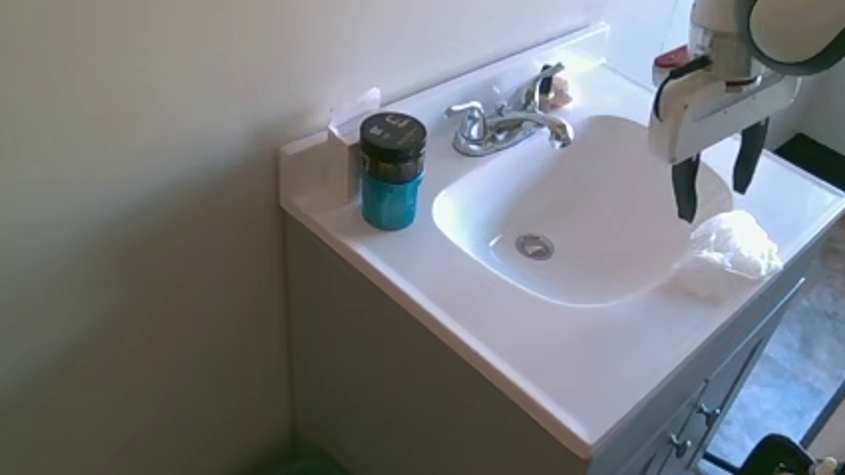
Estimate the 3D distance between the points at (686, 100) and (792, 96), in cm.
17.4
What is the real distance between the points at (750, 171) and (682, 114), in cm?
17.7
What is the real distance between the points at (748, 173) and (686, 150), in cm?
14.0
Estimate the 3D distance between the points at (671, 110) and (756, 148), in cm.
17.3
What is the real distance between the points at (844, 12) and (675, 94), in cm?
18.9
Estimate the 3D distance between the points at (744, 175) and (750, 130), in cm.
5.9
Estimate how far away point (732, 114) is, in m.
0.796
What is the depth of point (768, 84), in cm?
81.2
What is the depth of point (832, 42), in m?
0.593
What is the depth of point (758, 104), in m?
0.814
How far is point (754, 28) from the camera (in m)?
0.618
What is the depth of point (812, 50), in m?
0.602
